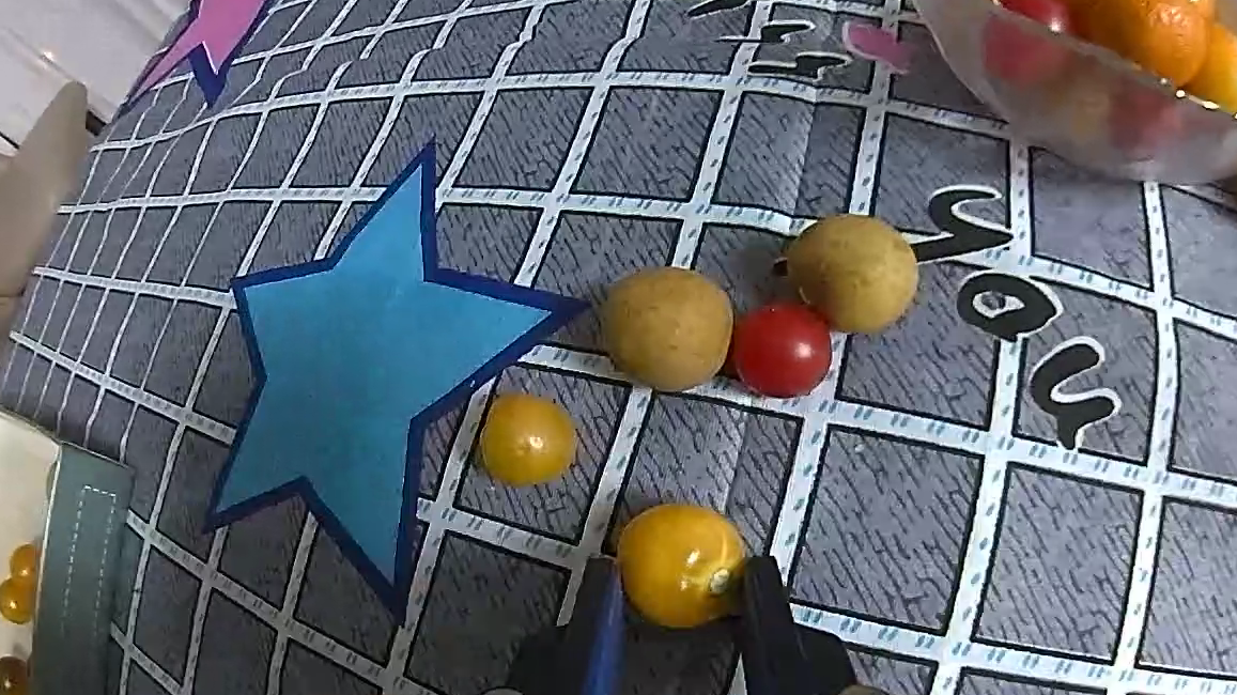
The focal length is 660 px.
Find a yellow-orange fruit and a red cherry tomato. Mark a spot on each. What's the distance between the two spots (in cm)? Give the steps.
Yellow-orange fruit: at (680, 565), depth ≈ 11.5 cm
Red cherry tomato: at (782, 349), depth ≈ 12.6 cm
Difference in the image plane ≈ 4.4 cm
Depth difference = 12.6 − 11.5 = 1.1 cm
Total distance = √(difference in the image plane² + depth difference²) = √(4.4² + 1.1²) = 4.5 cm
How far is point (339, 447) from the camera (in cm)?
16.0
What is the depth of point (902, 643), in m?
0.119
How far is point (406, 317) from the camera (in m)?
0.167
